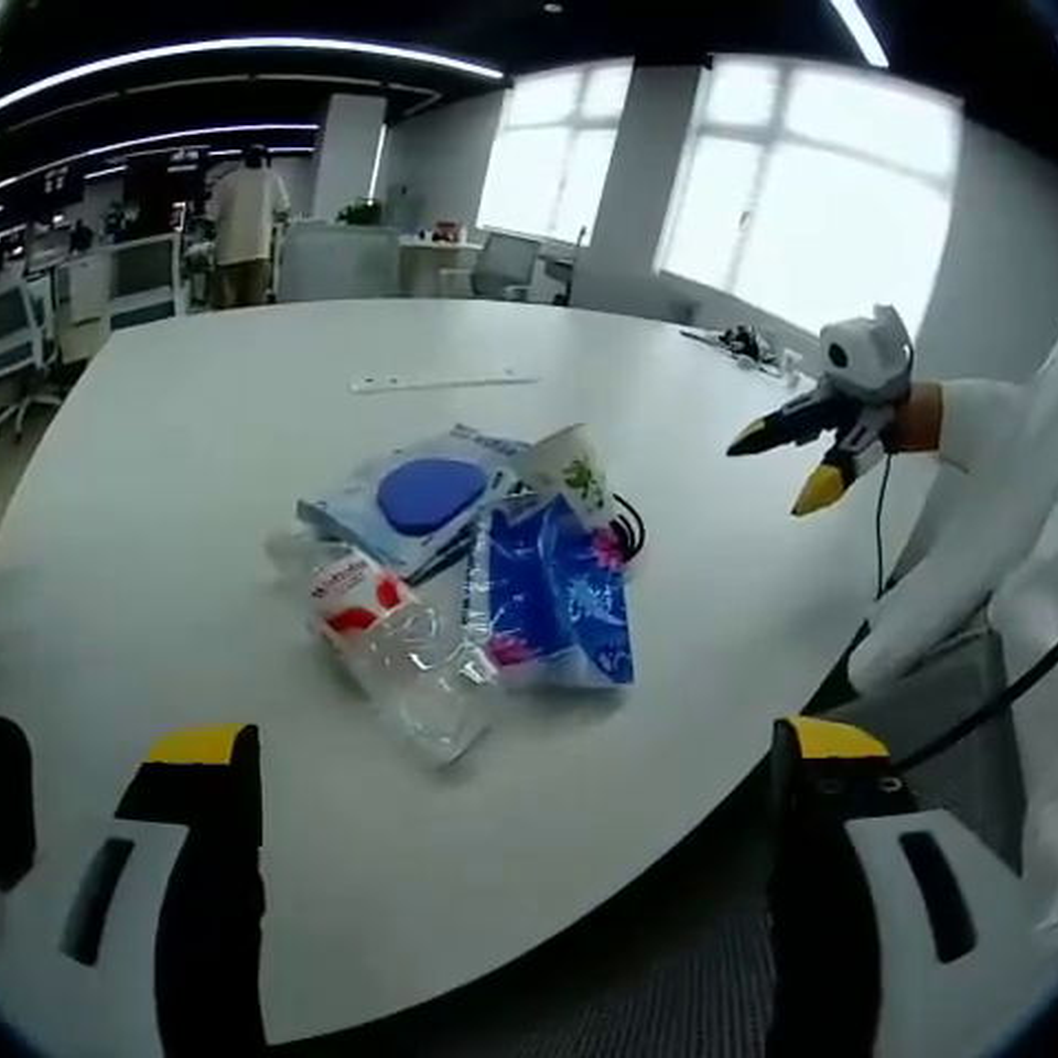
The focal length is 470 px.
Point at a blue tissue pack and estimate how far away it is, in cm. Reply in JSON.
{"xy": [543, 596], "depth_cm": 27.7}
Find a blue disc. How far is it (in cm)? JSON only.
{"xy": [422, 494], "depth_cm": 37.6}
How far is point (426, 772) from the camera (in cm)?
21.1
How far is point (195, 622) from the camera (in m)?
0.24
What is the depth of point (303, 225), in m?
1.32
